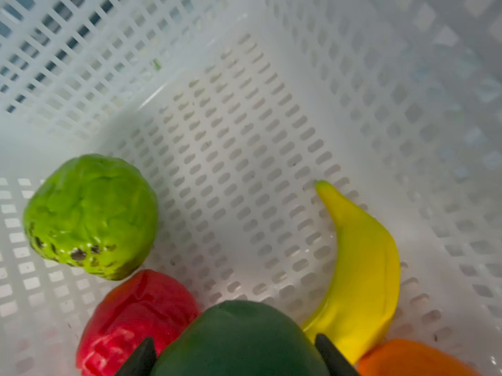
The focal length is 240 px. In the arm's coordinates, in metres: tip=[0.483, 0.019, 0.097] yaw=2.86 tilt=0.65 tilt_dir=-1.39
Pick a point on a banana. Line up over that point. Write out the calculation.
Banana: pixel (359, 276)
Spot straight below the gripper: (229, 344)
Gap right in the picture ~ 0.055 m
Gap up in the picture ~ 0.021 m
Picture right, in the arm's axes = (cos(yaw), sin(yaw)) = (cos(2.86), sin(2.86)) = (-0.961, 0.278)
Picture up, in the arm's axes = (-sin(yaw), cos(yaw)) = (-0.278, -0.961)
Move = gap right * picture right + gap up * picture up = 0.055 * (-0.961, 0.278) + 0.021 * (-0.278, -0.961) = (-0.059, -0.005) m
New position = tip + move = (0.483, 0.019) + (-0.059, -0.005) = (0.424, 0.014) m
Length of the move = sqrt((-0.059)**2 + (-0.005)**2) = 0.059 m
Lined up before moving (within 0.02 m)? 0.059 >= 0.02, so no
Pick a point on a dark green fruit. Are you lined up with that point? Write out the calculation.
Dark green fruit: pixel (239, 364)
Spot straight below the gripper: (229, 344)
Gap right in the picture ~ 0.012 m
Gap up in the picture ~ 0.008 m (measured in the arm's xy plane; from this camera angle, the point appears below the landing spot)
Picture right, in the arm's axes = (cos(yaw), sin(yaw)) = (cos(2.86), sin(2.86)) = (-0.961, 0.278)
Picture up, in the arm's axes = (-sin(yaw), cos(yaw)) = (-0.278, -0.961)
Move = gap right * picture right + gap up * picture up = 0.012 * (-0.961, 0.278) + 0.008 * (-0.278, -0.961) = (-0.014, -0.004) m
New position = tip + move = (0.483, 0.019) + (-0.014, -0.004) = (0.469, 0.015) m
Length of the move = sqrt((-0.014)**2 + (-0.004)**2) = 0.015 m
Lined up (within 0.02 m)? 0.015 < 0.02, so yes
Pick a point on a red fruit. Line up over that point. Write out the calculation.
Red fruit: pixel (135, 320)
Spot straight below the gripper: (229, 344)
Gap right in the picture ~ -0.054 m
Gap up in the picture ~ -0.001 m
Picture right, in the arm's axes = (cos(yaw), sin(yaw)) = (cos(2.86), sin(2.86)) = (-0.961, 0.278)
Picture up, in the arm's axes = (-sin(yaw), cos(yaw)) = (-0.278, -0.961)
Move = gap right * picture right + gap up * picture up = -0.054 * (-0.961, 0.278) + (-0.001) * (-0.278, -0.961) = (0.052, -0.014) m
New position = tip + move = (0.483, 0.019) + (0.052, -0.014) = (0.535, 0.005) m
Length of the move = sqrt(0.052**2 + (-0.014)**2) = 0.054 m
Lined up before moving (within 0.02 m)? 0.054 >= 0.02, so no
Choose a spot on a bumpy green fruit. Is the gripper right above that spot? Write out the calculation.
Bumpy green fruit: pixel (91, 217)
Spot straight below the gripper: (229, 344)
Gap right in the picture ~ -0.085 m
Gap up in the picture ~ 0.048 m
Picture right, in the arm's axes = (cos(yaw), sin(yaw)) = (cos(2.86), sin(2.86)) = (-0.961, 0.278)
Picture up, in the arm's axes = (-sin(yaw), cos(yaw)) = (-0.278, -0.961)
Move = gap right * picture right + gap up * picture up = -0.085 * (-0.961, 0.278) + 0.048 * (-0.278, -0.961) = (0.068, -0.070) m
New position = tip + move = (0.483, 0.019) + (0.068, -0.070) = (0.551, -0.051) m
Length of the move = sqrt(0.068**2 + (-0.070)**2) = 0.098 m
Lined up (within 0.02 m)? 0.098 >= 0.02, so no
